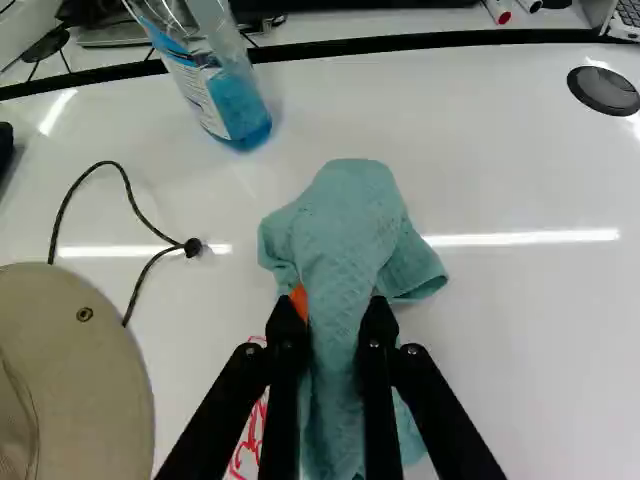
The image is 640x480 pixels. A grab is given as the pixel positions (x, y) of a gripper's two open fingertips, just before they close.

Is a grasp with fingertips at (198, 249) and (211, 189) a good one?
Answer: No

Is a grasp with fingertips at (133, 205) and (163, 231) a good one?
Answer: No

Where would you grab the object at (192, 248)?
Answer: [[129, 213], [152, 194]]

